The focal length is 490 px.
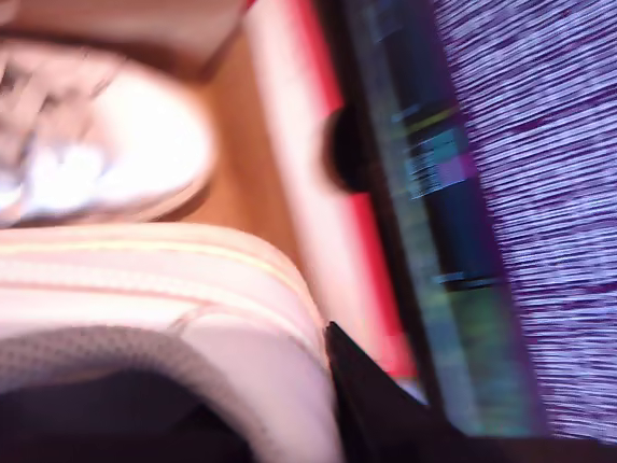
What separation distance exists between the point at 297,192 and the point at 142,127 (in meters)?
0.087

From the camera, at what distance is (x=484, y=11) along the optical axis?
0.215 metres

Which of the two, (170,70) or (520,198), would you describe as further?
(170,70)

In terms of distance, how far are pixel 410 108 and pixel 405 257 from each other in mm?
74

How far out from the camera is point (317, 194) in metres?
0.252

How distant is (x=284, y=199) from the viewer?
272mm

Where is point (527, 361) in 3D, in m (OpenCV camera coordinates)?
(0.092, 0.055, 0.209)

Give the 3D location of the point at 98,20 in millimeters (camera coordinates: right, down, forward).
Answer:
(-97, -98, 228)

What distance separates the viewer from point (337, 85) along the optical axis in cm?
25.6

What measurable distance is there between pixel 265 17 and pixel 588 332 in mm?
211

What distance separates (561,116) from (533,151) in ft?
0.054

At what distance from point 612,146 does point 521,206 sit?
0.039m

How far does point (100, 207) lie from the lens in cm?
22.1

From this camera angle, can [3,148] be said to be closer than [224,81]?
Yes

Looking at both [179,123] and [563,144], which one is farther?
[179,123]

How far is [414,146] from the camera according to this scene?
0.797ft

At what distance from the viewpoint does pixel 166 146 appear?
26.0 centimetres

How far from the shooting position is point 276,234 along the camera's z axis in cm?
28.0

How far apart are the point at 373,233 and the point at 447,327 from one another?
0.057 m

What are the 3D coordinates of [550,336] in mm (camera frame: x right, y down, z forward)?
(99, 43, 203)

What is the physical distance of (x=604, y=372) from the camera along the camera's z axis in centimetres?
18.9
